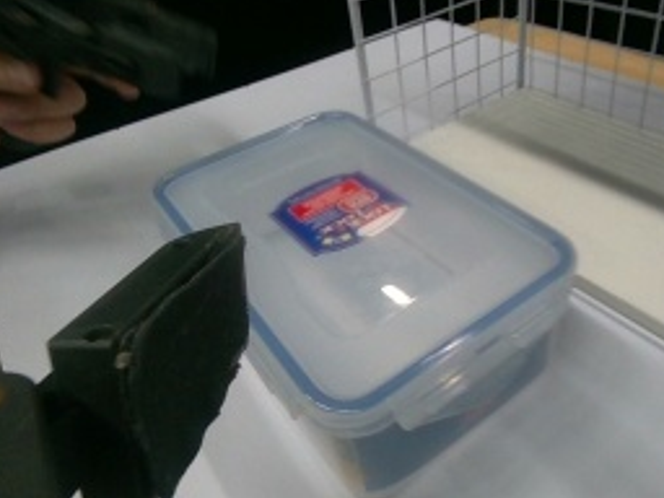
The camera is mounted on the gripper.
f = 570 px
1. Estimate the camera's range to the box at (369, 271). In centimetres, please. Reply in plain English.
Somewhere near 22.5 centimetres.
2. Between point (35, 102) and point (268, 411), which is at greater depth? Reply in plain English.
I think point (35, 102).
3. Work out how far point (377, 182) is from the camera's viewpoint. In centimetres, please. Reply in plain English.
26.8 centimetres or so.
